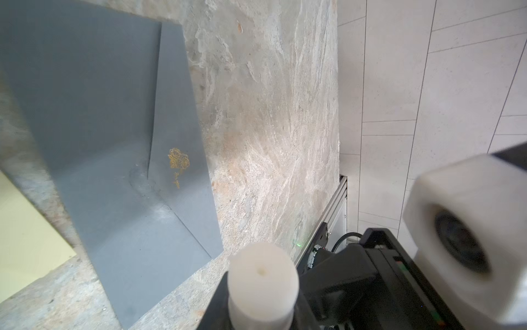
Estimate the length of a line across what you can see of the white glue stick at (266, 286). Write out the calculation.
Physical span ≈ 2.3 cm
Endpoints: (227, 286), (298, 286)
Span in the image = 298 - 227 = 71 px
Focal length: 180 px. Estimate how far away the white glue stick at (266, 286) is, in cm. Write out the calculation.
Distance = focal length × physical span / span in the image = 180 × 2.3 / 71 = 5.8 cm
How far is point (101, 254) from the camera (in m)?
0.135
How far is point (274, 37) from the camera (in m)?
0.259
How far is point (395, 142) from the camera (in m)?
0.518
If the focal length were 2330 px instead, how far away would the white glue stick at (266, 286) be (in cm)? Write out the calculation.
Distance = focal length × physical span / span in the image = 2330 × 2.3 / 71 = 75.5 cm
